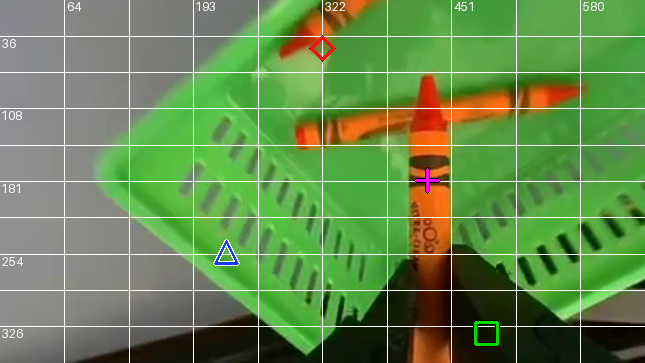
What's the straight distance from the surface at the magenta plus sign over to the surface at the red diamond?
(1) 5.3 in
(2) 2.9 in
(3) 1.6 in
2
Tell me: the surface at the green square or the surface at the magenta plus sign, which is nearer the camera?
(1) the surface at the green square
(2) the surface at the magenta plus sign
1
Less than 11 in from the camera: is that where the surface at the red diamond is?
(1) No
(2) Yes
2
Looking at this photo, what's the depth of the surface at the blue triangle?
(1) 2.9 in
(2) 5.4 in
2
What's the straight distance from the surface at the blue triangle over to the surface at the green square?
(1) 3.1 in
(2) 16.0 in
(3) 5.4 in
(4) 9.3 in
1
